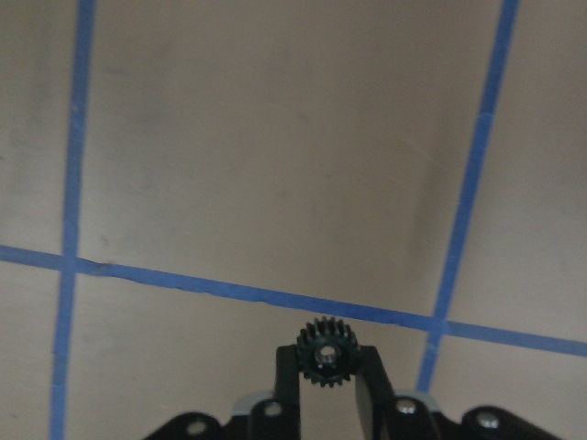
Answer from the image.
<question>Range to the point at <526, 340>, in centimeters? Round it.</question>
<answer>Approx. 28 cm</answer>
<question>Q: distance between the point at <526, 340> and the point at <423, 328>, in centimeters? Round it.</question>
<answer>Approx. 7 cm</answer>
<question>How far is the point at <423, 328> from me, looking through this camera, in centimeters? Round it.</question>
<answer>Approx. 28 cm</answer>
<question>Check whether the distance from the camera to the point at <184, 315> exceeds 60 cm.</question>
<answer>No</answer>
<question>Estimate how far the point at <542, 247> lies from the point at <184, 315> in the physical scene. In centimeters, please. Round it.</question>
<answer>Approx. 23 cm</answer>
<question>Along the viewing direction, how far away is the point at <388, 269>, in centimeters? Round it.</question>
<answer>Approx. 27 cm</answer>
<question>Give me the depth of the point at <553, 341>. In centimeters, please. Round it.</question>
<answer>Approx. 28 cm</answer>
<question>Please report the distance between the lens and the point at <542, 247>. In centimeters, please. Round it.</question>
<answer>Approx. 27 cm</answer>
